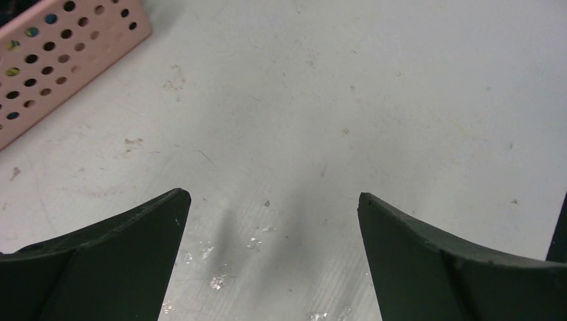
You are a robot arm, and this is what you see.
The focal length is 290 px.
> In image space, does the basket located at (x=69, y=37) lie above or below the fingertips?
above
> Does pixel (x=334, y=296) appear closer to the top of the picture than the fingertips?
no
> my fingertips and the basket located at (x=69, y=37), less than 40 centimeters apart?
yes
